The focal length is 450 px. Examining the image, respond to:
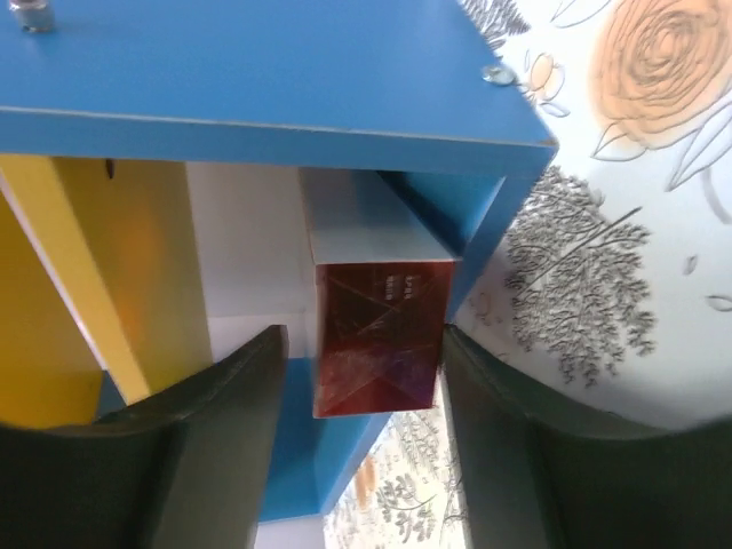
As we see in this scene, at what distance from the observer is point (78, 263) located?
0.429ft

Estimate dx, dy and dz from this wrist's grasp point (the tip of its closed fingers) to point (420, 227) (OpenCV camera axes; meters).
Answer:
(0.019, -0.037, 0.001)

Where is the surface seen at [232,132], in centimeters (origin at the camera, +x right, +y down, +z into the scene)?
(-3.2, -3.5, 10.6)

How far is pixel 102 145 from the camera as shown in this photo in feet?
0.34

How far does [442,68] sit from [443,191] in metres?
0.04

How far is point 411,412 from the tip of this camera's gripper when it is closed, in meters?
0.12

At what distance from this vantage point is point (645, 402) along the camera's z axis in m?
0.10

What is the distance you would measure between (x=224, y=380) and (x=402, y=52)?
0.12 m

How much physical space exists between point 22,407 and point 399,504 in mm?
316

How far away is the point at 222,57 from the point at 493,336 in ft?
0.41

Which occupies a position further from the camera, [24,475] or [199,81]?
[199,81]

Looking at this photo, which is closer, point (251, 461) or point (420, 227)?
point (251, 461)

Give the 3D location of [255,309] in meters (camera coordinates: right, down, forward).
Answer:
(-0.153, 0.041, 0.619)

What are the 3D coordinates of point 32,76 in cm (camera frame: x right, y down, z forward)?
(-7.7, -4.7, 10.2)

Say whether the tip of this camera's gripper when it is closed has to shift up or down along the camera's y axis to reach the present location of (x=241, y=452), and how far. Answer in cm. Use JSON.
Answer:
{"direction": "down", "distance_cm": 1.9}

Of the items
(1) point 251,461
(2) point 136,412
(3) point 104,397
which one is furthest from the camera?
(3) point 104,397

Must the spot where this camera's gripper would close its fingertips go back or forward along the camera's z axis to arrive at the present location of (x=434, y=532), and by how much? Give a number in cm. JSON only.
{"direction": "forward", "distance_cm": 7.2}

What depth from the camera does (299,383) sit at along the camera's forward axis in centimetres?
59.5

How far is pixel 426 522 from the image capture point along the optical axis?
0.23m

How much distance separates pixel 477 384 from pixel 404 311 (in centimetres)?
3.8

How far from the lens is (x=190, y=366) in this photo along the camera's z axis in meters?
0.33

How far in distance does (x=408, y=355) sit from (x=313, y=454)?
44.9 cm

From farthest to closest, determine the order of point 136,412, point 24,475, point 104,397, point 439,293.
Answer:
1. point 104,397
2. point 439,293
3. point 136,412
4. point 24,475

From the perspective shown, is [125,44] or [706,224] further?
[125,44]

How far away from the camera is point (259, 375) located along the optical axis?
11.4cm

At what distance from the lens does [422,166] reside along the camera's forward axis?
125 millimetres

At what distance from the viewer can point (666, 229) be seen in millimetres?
96
